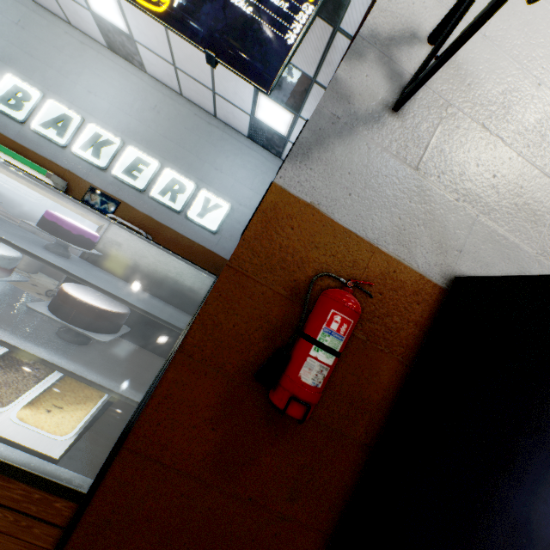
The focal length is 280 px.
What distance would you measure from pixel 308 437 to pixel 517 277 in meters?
1.14

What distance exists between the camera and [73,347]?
1.53 metres

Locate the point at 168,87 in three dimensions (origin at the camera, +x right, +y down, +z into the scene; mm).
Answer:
(-2483, -4358, 6383)

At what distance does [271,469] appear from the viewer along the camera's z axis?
126 centimetres

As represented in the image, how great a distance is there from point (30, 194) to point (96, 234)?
5.73 metres

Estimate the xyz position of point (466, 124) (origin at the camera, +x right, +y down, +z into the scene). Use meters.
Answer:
(1.04, -0.82, 1.49)

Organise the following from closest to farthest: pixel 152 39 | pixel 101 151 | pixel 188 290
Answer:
pixel 188 290 < pixel 152 39 < pixel 101 151

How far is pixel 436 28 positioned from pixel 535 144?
2.82 ft

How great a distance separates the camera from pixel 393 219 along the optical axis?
55.2 inches

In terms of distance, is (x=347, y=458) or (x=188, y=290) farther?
(x=188, y=290)

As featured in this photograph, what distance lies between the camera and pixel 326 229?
4.39 feet

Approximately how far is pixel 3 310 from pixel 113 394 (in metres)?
0.82

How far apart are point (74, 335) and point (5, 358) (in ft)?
1.27

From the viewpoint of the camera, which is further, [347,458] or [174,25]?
[174,25]

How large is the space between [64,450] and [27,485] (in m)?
0.15

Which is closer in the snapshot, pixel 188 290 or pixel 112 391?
pixel 112 391

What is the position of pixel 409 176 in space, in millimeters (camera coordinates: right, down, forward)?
(697, -510, 1426)

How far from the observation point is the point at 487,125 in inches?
59.8

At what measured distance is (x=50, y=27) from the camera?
5988mm

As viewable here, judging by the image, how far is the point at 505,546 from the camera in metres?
0.75

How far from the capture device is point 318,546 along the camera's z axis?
1.29m

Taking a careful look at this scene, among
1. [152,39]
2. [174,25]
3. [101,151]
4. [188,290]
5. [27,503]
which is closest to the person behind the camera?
[27,503]

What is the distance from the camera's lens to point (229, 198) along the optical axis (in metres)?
6.57
